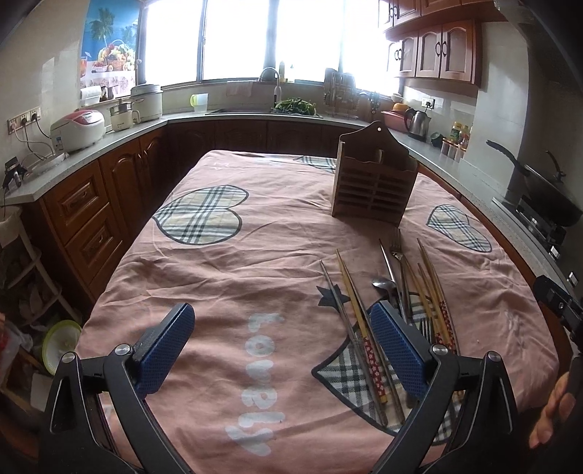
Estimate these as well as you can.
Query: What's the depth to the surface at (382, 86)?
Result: I'd say 162.8 cm.
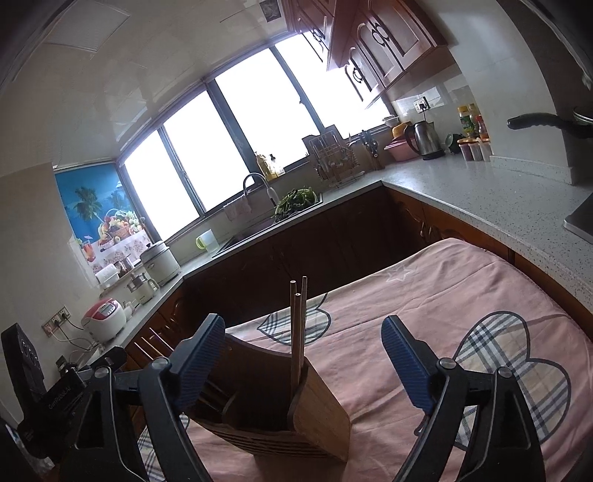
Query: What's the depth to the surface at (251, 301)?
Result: I'd say 146.1 cm.
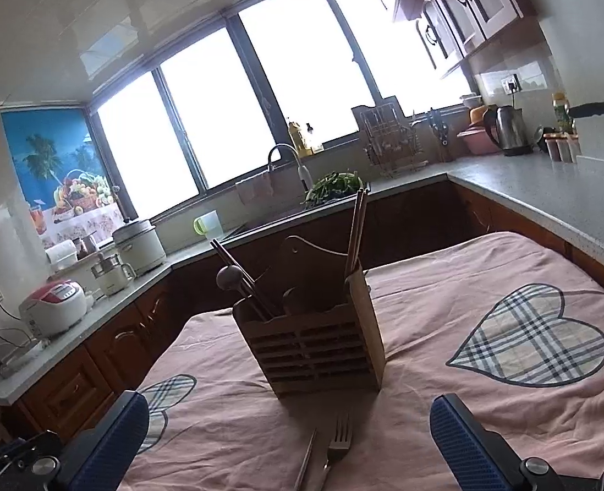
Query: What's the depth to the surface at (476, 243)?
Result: I'd say 63.0 cm.
